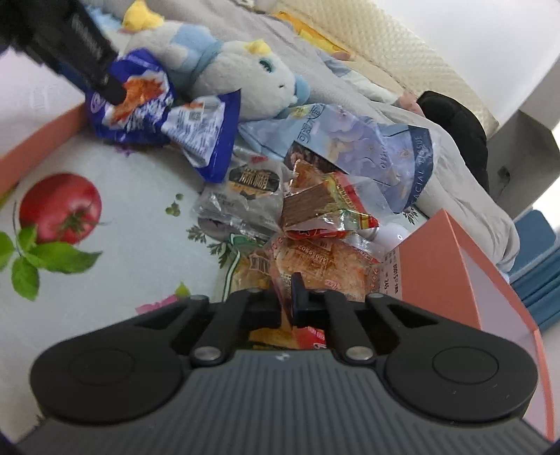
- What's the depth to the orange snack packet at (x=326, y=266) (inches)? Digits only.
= 7.8
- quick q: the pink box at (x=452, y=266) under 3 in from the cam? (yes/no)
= No
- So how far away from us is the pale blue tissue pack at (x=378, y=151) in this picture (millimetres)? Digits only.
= 295
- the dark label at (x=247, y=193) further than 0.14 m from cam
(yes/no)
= Yes
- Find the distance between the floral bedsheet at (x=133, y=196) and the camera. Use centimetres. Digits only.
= 17.8
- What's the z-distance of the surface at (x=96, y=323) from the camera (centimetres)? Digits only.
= 11.0
